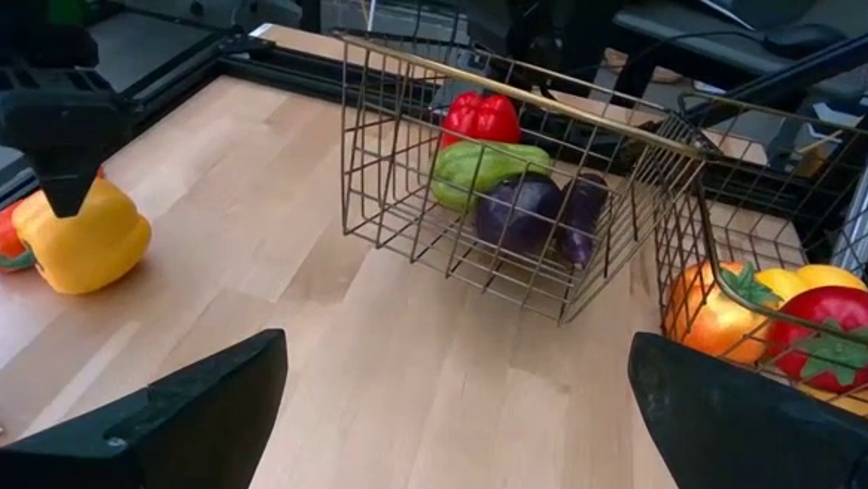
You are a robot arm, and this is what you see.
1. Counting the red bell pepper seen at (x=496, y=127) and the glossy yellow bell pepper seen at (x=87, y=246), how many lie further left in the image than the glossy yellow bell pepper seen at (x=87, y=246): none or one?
none
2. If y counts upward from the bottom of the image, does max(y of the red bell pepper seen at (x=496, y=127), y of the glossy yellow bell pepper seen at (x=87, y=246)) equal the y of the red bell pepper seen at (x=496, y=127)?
yes
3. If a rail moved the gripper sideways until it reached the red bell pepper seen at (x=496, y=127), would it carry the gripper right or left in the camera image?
right
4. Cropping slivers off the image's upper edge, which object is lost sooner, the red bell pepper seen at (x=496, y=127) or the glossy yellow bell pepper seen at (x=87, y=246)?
the red bell pepper
